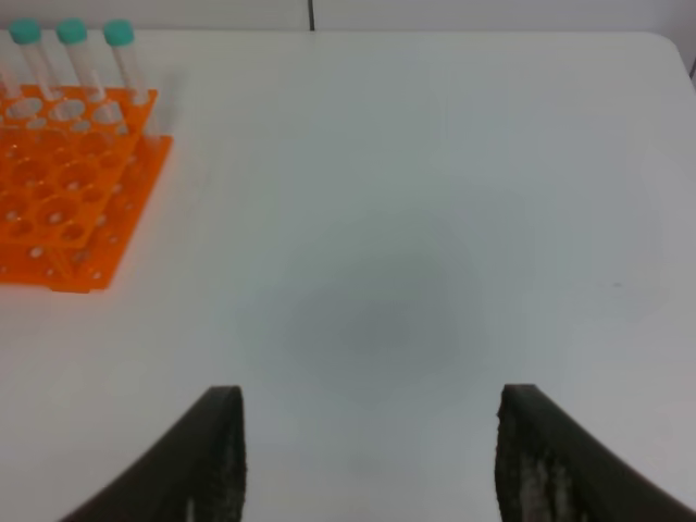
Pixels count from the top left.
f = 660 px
Input: How far from the camera would you say the spot at pixel [238, 117] is? (in centimetres) Round it.
Output: 60
Input: How far from the camera would you say the spot at pixel [38, 38] is? (in centimetres) Round it.
Output: 50
Input: How far from the camera would you say the spot at pixel [95, 139] is? (in centimetres) Round it.
Output: 51
Input: How far from the camera would you say the spot at pixel [5, 211] is? (in centimetres) Round it.
Output: 46
Input: How far from the camera would you say the spot at pixel [151, 463] is? (in centimetres) Round it.
Output: 9
